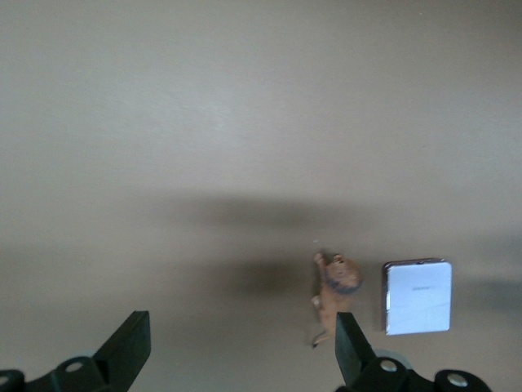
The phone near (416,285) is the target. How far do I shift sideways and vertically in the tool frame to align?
It's 7.3 in right and 2.1 in down in the gripper's frame.
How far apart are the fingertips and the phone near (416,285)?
It's 10.8 in.
